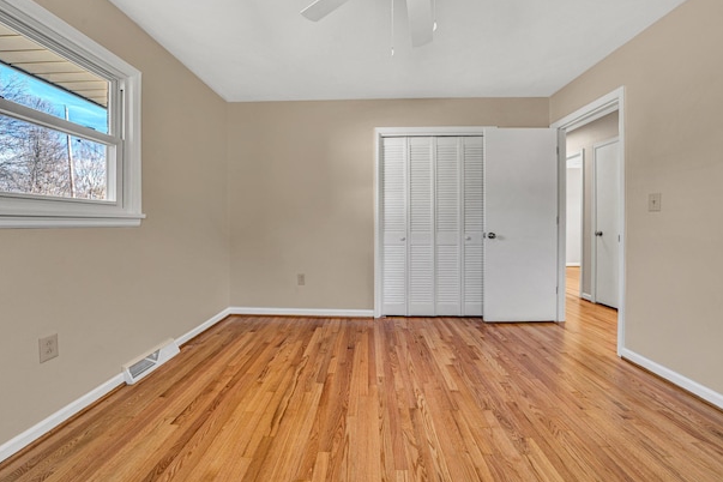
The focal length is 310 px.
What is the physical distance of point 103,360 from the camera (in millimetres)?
1819

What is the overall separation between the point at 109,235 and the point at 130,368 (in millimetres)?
861

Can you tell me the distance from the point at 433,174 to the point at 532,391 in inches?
86.8

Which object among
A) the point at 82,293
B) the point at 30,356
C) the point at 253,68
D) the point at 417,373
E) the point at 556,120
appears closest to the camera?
the point at 30,356

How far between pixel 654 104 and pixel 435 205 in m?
1.78

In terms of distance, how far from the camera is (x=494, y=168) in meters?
3.21

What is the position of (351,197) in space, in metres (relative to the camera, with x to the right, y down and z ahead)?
(-0.11, -0.47, 3.39)

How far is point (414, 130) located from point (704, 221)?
232cm

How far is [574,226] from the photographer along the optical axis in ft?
24.7

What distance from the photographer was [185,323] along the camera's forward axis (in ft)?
8.68

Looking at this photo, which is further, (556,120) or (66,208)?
(556,120)

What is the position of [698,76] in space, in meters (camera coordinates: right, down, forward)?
(1.98, -0.97, 1.88)

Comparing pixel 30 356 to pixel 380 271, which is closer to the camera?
pixel 30 356

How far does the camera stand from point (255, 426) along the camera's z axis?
60.7 inches

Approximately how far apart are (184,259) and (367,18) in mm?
2312

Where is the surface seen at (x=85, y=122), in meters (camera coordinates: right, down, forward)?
(-1.61, -0.69, 1.80)

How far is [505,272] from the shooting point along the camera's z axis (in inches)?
128

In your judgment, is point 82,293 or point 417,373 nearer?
point 82,293

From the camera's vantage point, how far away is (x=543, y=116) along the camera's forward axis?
11.0 feet

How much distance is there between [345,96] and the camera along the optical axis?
3.30 meters

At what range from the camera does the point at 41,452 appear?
1355mm

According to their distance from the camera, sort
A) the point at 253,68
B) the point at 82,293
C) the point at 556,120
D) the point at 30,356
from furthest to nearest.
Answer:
1. the point at 556,120
2. the point at 253,68
3. the point at 82,293
4. the point at 30,356

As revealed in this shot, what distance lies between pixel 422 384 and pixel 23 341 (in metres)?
2.07
